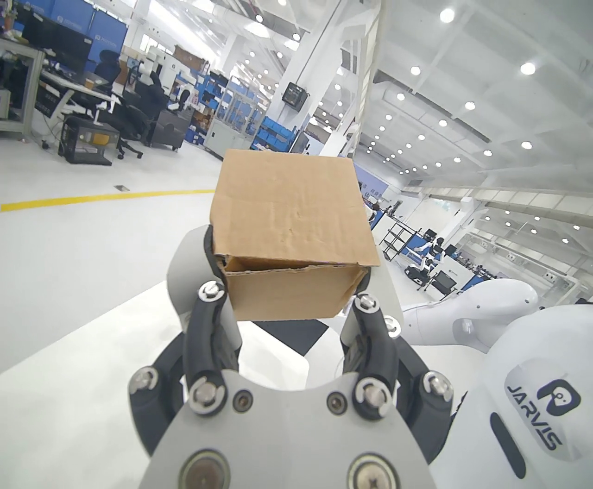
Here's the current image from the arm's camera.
Looking at the picture, what's the actual width of the small brown cardboard carton located at (295, 248)?
A: 5.0cm B: 7.6cm
B
what is distance of the small brown cardboard carton located at (295, 248) to the camera
A: 10.2cm B: 19.8cm C: 38.4cm
A
